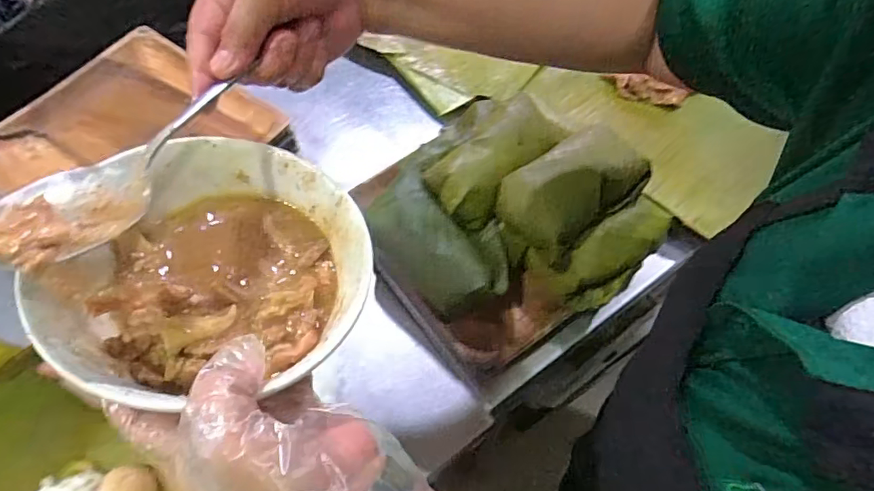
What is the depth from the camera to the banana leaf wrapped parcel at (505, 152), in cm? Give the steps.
Edges: (536, 103), (441, 207)
Actual span across the view ≈ 14.0 cm
Span in the image = sqrt((536 - 441)^2 + (207 - 103)^2) = 141 px
Focal length ≈ 530 px
Distance = focal length * actual span / span in the image = 530 * 14.0 / 141 = 52.6 cm
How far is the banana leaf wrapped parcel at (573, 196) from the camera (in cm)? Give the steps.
Edges: (513, 241), (619, 136)
Actual span across the view ≈ 14.4 cm
Span in the image = sqrt((619 - 513)^2 + (241 - 136)^2) = 149 px
Distance = focal length * actual span / span in the image = 530 * 14.4 / 149 = 51.2 cm
